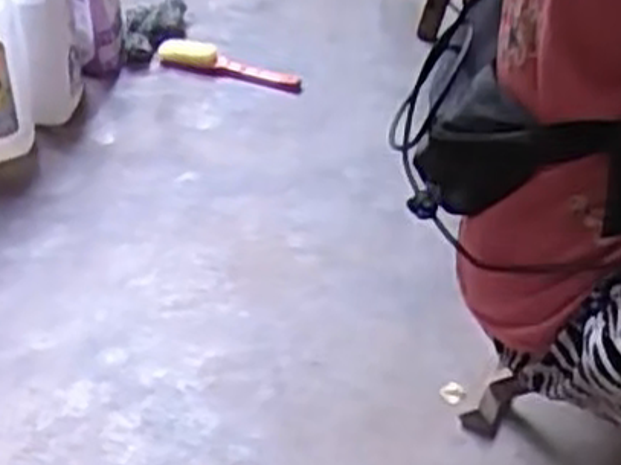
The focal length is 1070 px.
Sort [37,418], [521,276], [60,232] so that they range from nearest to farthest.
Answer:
[521,276] < [37,418] < [60,232]

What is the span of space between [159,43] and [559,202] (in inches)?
43.09

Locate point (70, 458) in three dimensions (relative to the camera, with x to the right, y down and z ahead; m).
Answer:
(-0.236, 0.223, 1.047)

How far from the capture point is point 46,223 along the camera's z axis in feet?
4.46

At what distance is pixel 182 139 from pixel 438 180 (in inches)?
26.72

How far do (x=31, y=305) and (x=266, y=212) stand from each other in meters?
0.33

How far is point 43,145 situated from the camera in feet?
5.04

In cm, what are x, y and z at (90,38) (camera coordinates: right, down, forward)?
(-34.0, -29.9, 164.0)

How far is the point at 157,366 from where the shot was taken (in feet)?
3.83

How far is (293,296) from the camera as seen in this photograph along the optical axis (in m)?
1.26

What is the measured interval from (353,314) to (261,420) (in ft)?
0.58

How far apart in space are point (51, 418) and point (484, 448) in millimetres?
436

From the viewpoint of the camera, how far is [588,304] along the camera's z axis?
2.524 ft

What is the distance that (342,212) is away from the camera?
1407 millimetres

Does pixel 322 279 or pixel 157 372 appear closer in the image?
pixel 157 372

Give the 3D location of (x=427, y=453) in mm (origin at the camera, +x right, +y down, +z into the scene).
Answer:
(115, 217, 1064)

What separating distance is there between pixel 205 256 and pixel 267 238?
8.3 centimetres

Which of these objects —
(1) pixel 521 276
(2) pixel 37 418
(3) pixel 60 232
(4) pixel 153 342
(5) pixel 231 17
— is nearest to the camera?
(1) pixel 521 276

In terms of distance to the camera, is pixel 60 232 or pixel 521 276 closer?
pixel 521 276

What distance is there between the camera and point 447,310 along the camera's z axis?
1.25 m

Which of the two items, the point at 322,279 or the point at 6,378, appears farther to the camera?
the point at 322,279

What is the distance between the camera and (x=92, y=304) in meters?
1.24

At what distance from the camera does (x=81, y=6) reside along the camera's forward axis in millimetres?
1602
